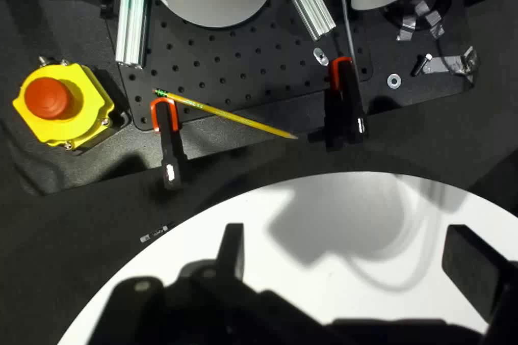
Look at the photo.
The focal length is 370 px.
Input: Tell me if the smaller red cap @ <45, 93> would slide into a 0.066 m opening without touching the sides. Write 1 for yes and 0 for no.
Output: 1
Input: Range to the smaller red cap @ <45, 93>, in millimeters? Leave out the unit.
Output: 390
